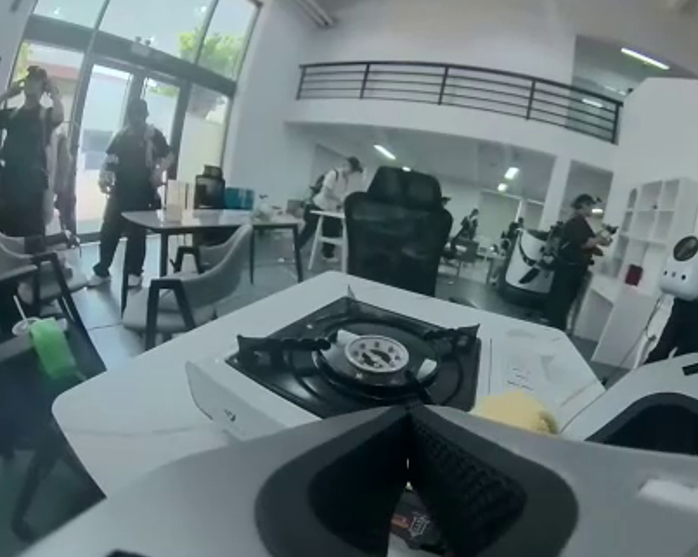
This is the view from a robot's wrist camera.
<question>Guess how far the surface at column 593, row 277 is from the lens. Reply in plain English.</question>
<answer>Close to 207 centimetres.</answer>
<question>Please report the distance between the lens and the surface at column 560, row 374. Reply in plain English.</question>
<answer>Estimated at 36 centimetres.</answer>
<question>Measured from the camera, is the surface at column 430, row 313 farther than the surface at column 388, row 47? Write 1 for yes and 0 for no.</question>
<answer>0</answer>
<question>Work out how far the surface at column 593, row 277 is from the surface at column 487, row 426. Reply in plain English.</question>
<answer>Roughly 326 centimetres in a straight line.</answer>
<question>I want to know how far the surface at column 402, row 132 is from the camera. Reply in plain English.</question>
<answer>That's 446 centimetres.</answer>
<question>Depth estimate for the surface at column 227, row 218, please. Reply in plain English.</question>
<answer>Roughly 170 centimetres from the viewpoint.</answer>
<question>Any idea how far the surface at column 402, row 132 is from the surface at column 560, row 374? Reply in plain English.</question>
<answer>Roughly 508 centimetres.</answer>
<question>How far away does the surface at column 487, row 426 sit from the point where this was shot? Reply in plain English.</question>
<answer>It's 7 centimetres away.</answer>
